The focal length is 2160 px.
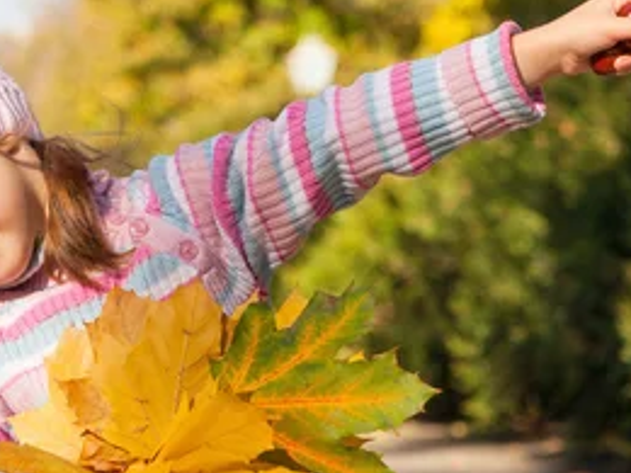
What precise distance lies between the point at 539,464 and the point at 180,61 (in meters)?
24.2

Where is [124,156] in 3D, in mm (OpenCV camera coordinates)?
(-279, -117, 3170)

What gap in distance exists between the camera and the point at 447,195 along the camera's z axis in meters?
14.3

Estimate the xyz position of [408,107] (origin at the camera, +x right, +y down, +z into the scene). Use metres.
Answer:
(0.13, -0.18, 3.04)

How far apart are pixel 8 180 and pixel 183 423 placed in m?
0.48

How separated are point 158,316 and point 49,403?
0.70 ft

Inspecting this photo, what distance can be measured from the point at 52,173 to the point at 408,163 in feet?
1.66

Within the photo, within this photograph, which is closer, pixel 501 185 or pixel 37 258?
pixel 37 258

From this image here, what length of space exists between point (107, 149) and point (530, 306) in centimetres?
923

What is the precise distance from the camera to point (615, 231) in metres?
10.9

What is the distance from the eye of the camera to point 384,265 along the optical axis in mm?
15356

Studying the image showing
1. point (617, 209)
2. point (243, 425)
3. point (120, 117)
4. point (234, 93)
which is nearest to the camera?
point (243, 425)

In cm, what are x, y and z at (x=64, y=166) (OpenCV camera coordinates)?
(-35, -10, 299)

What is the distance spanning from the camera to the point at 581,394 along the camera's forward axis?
11.8 meters

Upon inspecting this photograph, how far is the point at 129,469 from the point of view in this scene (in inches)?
106

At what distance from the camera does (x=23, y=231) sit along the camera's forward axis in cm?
290

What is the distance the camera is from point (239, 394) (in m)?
2.68

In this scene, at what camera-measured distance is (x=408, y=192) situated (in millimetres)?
14965

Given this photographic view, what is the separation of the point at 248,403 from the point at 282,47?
101 ft

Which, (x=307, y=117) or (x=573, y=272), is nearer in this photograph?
(x=307, y=117)

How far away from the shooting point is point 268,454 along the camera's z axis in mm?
2738

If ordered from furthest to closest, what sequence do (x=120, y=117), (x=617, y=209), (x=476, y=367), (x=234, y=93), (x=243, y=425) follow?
(x=234, y=93) > (x=476, y=367) > (x=617, y=209) > (x=120, y=117) > (x=243, y=425)
